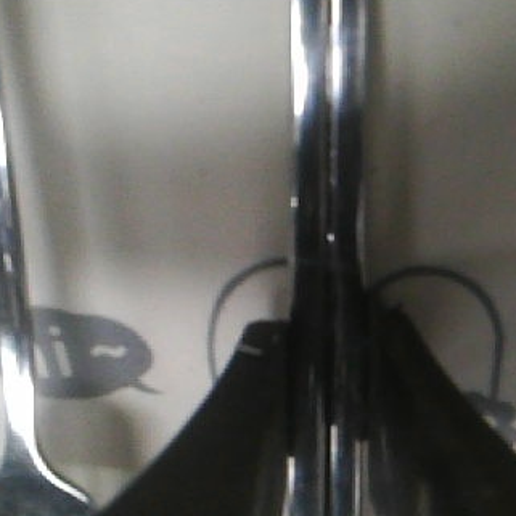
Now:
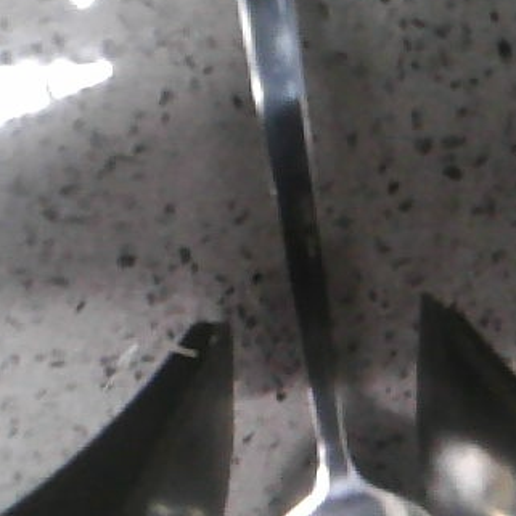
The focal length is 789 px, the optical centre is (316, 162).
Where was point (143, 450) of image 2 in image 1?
on the gripper
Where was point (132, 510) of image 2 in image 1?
on the gripper
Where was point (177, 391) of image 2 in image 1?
on the gripper
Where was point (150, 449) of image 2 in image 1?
on the gripper
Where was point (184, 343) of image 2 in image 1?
on the gripper
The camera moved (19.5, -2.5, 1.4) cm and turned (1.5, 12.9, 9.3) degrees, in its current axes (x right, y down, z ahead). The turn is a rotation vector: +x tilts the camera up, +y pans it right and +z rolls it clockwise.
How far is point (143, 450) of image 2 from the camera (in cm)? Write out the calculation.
Match in image 1: it moves with the camera, so can't triangulate
Depth by eye ≈ 8.0 cm
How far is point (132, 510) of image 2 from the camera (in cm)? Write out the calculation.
Match in image 1: it moves with the camera, so can't triangulate
Depth by eye ≈ 6.9 cm
